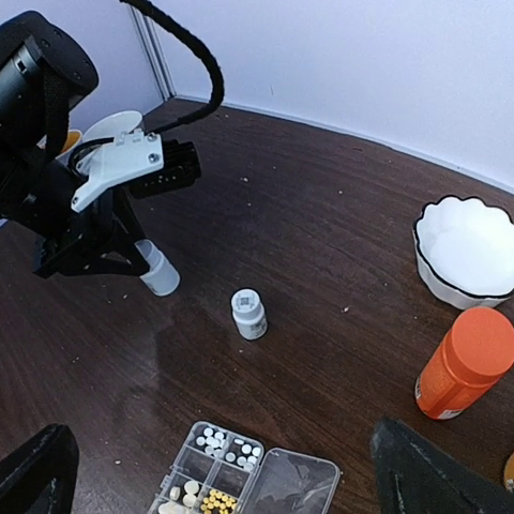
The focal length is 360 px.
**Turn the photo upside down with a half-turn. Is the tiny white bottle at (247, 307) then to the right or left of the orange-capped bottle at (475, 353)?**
right

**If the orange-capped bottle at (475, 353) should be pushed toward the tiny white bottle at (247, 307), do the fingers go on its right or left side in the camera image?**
right

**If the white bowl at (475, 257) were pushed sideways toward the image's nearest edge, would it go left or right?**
right

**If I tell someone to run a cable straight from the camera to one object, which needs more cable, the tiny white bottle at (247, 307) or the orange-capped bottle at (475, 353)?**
the tiny white bottle

